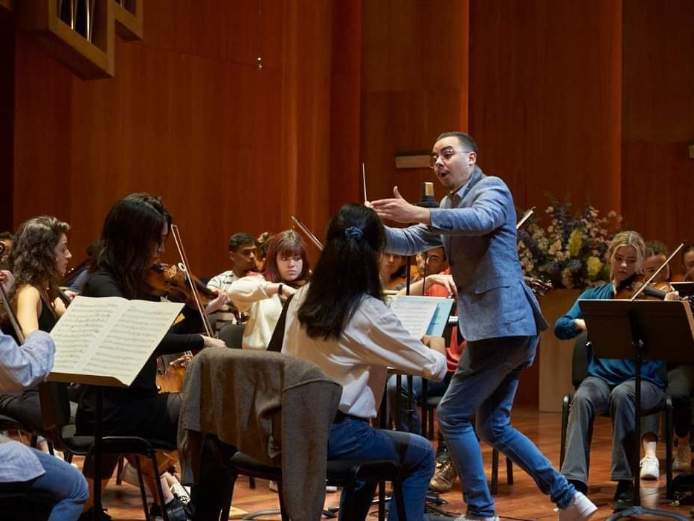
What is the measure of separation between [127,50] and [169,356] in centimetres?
447

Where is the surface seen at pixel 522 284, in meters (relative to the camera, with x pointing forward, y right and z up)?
(3.88, 0.66, -0.09)

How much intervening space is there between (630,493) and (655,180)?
4.71 meters

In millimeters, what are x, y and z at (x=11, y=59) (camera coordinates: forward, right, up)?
(7666, -2508, 1504)

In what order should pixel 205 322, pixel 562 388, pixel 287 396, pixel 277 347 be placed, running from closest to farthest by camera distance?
pixel 287 396, pixel 277 347, pixel 205 322, pixel 562 388

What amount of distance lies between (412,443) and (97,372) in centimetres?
98

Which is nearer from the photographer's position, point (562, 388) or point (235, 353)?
point (235, 353)

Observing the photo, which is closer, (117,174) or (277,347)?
(277,347)

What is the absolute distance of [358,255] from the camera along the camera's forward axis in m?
3.13

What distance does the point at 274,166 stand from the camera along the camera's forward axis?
30.8 feet

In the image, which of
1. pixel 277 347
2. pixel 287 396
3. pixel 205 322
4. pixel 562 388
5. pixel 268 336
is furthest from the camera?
pixel 562 388

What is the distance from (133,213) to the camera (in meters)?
3.66

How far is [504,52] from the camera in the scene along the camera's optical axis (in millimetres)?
8699

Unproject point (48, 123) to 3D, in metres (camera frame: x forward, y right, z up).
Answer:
(7.80, -2.27, 1.04)

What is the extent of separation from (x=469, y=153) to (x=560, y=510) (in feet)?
4.64

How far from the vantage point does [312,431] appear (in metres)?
2.79

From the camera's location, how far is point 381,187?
917 centimetres

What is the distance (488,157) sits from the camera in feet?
28.5

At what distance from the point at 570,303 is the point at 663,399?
108 inches

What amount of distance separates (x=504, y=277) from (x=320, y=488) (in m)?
1.33

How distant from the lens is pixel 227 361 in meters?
2.94

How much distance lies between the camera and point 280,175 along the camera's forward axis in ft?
30.8
